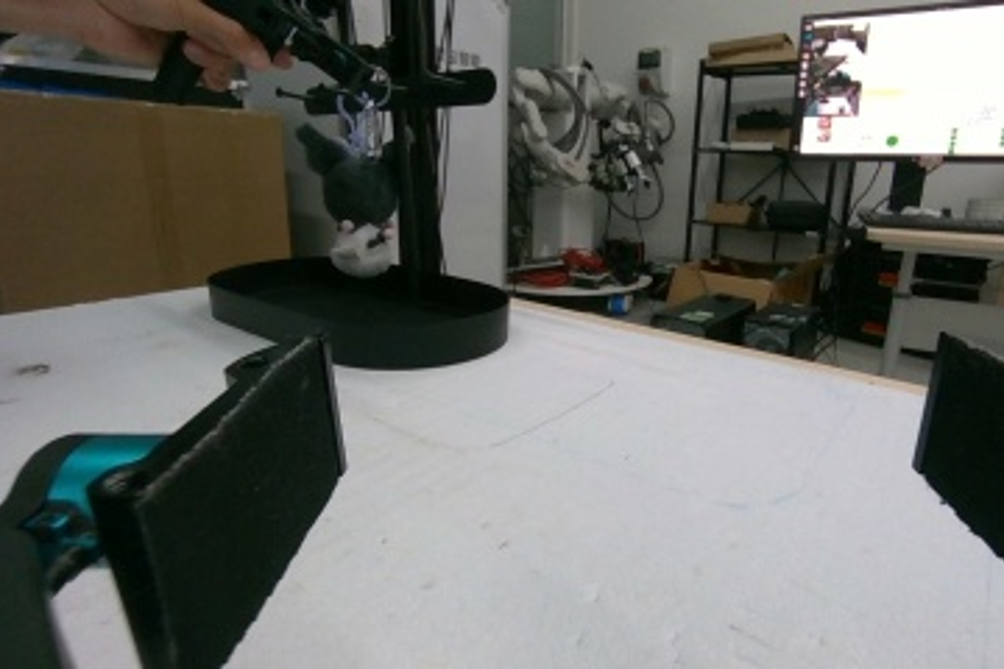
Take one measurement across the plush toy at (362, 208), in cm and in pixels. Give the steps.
Actual size ≈ 10.9 cm
Edge pixels: (344, 144), (380, 270)
Size in the image = √((380 - 344)² + (270 - 144)²) = 131 px
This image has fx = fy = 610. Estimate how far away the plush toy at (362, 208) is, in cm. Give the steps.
Depth = focal length · actual size / size in the image = 610 · 10.9 / 131 = 50.8 cm
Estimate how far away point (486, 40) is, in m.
2.320
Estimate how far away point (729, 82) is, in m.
3.102
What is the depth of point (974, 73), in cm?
139.2
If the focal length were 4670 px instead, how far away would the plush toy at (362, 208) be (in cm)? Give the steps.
Depth = focal length · actual size / size in the image = 4670 · 10.9 / 131 = 388.6 cm
